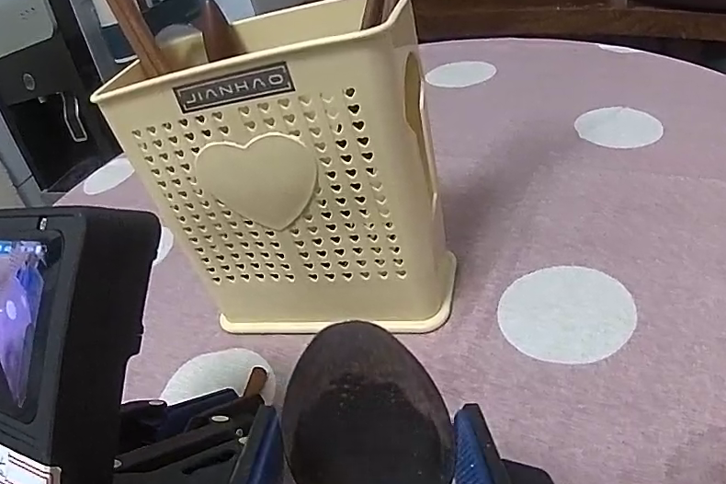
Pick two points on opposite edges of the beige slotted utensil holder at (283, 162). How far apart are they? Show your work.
Real span ≈ 16.6 cm
Edges: (247, 19), (297, 332)
Apparent span = √((297 - 247)² + (332 - 19)²) = 317 px
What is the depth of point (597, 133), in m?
0.391
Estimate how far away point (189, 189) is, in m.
0.250
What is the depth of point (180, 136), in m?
0.230
